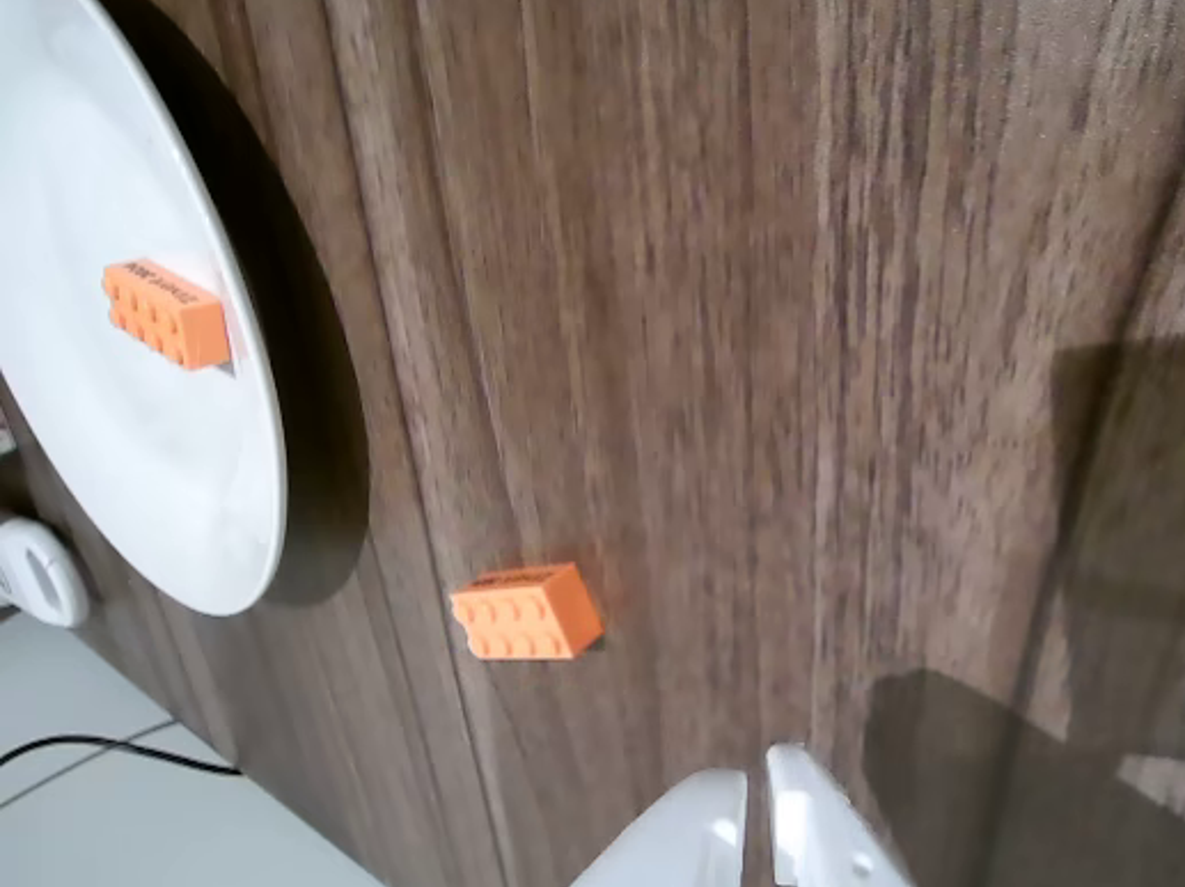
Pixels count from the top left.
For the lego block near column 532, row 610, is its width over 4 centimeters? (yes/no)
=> no
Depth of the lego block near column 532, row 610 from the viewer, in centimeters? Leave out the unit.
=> 17.3
